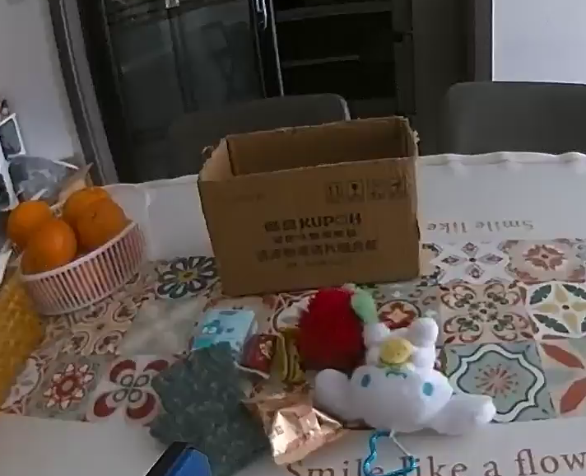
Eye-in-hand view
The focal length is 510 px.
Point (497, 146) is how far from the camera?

87.9 centimeters

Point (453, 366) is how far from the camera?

44.4 centimeters

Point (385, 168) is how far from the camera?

49.7 centimeters

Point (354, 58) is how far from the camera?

218.5 centimeters

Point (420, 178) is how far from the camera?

79.8 centimeters

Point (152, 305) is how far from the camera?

62.6 centimeters

